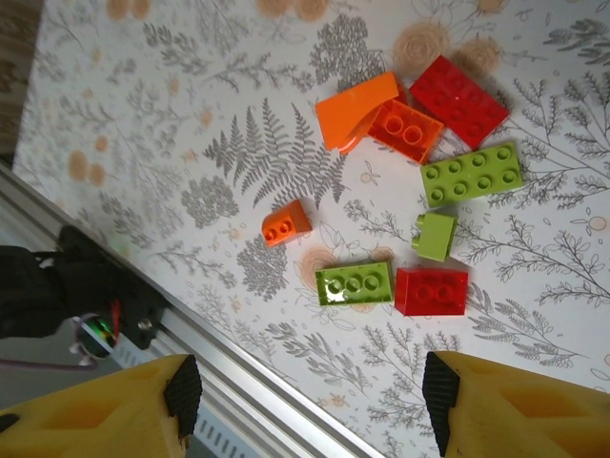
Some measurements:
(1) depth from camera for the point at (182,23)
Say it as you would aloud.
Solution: three hundred eighty-three millimetres
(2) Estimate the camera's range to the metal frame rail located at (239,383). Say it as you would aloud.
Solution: three hundred seventy-eight millimetres
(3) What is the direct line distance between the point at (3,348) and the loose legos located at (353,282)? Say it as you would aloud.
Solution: five hundred eighty millimetres
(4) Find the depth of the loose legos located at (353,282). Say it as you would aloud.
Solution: three hundred nine millimetres
